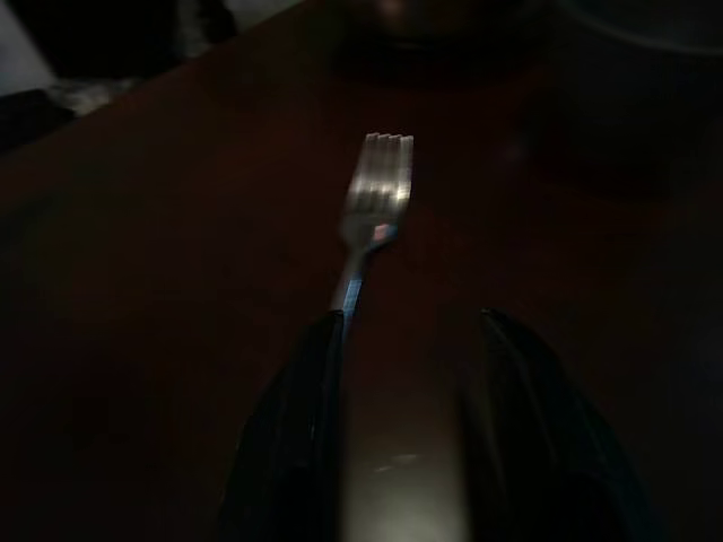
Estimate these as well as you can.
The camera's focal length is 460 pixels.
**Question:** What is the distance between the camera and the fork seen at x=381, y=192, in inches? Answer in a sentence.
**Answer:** In this image, the depth of the fork seen at x=381, y=192 is roughly 6.6 inches.

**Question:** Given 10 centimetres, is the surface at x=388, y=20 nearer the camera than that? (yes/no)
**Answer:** no

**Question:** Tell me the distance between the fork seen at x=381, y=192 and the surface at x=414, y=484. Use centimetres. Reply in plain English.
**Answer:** Straight-line distance, the fork seen at x=381, y=192 to the surface at x=414, y=484: 9.7 centimetres.

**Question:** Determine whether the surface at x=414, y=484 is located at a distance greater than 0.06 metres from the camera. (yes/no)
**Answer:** yes

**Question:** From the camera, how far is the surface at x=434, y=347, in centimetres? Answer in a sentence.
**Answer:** Seen from the camera, the surface at x=434, y=347 lies at a depth of 13.8 centimetres.

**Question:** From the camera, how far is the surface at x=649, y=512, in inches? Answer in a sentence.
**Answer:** From the viewpoint of this photo, the surface at x=649, y=512 is 2.6 inches away.

